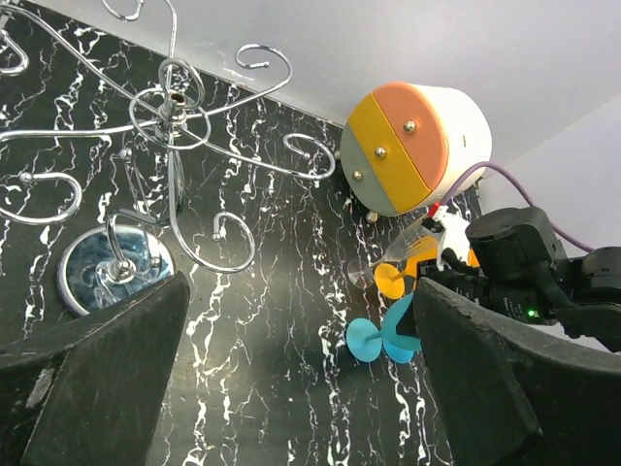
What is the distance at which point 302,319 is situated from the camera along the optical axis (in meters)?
0.620

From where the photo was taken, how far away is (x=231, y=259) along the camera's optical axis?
60.6 centimetres

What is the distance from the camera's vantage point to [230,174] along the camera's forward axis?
26.76 inches

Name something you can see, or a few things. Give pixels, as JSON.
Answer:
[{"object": "clear glass", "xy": [408, 248]}]

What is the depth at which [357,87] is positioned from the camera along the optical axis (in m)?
0.845

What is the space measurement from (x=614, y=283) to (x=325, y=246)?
1.506 ft

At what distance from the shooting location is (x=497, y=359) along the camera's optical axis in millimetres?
85

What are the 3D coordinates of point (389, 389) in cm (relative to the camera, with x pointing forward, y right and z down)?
(64.3, 14.6, 26.1)

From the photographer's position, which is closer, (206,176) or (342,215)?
(206,176)

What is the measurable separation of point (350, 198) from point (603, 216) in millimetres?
559

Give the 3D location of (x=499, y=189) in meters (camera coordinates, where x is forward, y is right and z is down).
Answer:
(1.085, 0.562, -0.132)

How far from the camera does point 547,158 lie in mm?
973

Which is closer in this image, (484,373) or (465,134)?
(484,373)

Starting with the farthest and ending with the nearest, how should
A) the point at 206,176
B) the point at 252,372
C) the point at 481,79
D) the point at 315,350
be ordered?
the point at 481,79 > the point at 206,176 > the point at 315,350 > the point at 252,372

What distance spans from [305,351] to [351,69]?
1.914ft

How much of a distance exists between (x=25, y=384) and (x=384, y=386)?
648 millimetres

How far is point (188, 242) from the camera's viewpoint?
58.3 cm

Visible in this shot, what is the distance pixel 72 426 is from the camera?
3.01 inches
